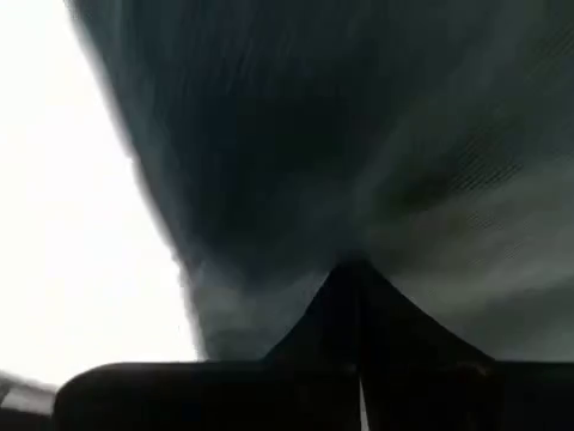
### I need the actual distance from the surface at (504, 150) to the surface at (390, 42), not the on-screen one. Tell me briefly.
Around 4.2 centimeters, point to point.

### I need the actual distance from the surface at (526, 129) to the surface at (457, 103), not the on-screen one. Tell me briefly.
Around 2.0 centimeters, point to point.

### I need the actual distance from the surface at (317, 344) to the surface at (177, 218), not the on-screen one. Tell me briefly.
Around 7.3 centimeters, point to point.

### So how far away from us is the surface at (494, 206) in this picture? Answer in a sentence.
I'd say 10.6 centimeters.

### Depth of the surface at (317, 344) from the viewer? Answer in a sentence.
It's about 6.3 centimeters away.

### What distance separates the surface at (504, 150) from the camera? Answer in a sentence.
I'd say 9.7 centimeters.

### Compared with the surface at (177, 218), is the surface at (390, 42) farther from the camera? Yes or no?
no

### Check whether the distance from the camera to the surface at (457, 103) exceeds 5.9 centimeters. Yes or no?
yes

